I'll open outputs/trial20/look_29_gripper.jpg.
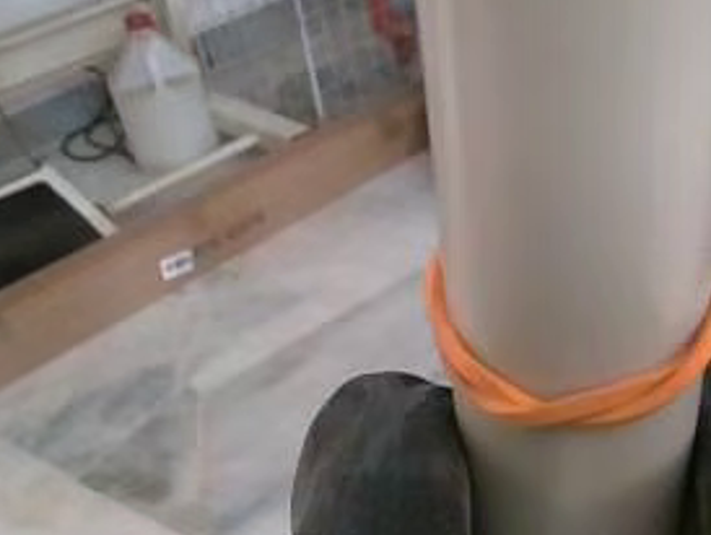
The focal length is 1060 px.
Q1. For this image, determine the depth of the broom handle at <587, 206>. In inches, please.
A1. 2.7

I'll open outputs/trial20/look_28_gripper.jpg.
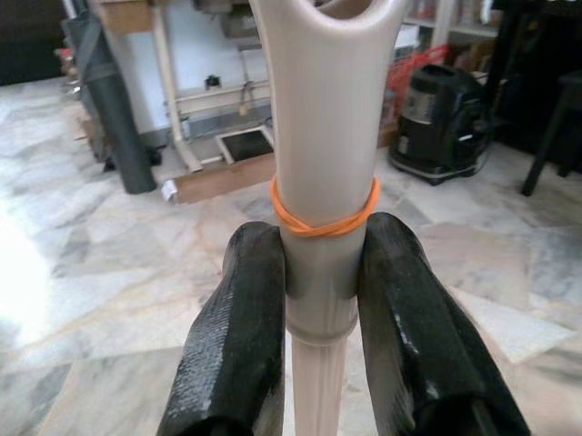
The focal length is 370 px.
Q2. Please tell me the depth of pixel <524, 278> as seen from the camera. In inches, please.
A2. 41.9

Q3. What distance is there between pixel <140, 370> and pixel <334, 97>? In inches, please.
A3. 39.4

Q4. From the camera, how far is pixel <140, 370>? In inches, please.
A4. 35.4

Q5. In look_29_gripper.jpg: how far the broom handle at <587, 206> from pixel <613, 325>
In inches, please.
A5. 0.4

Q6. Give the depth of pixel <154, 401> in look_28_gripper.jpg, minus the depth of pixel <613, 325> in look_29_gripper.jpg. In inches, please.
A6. 30.4

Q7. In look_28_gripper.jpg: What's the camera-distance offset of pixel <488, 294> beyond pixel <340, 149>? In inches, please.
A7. 37.6

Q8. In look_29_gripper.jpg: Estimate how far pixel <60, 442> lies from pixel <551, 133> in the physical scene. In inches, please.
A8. 51.2

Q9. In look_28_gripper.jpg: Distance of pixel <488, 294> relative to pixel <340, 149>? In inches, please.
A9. 43.8

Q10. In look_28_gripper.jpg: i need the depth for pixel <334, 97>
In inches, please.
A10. 2.5

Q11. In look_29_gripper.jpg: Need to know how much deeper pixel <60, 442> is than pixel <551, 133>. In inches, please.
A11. 48.5

